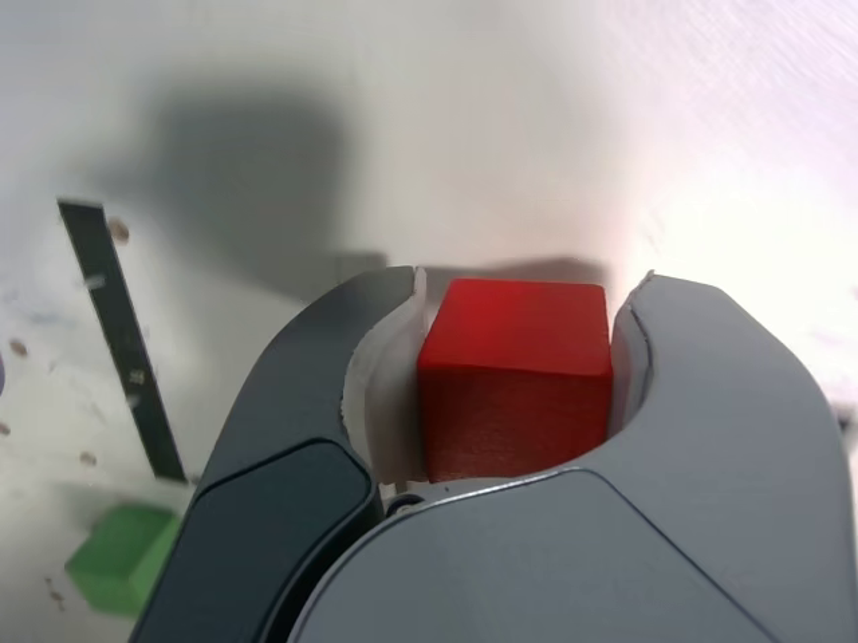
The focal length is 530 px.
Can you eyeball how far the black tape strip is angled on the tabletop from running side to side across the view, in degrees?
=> 89 deg
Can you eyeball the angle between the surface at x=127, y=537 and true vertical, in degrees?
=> 1 deg
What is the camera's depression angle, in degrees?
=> 57 deg
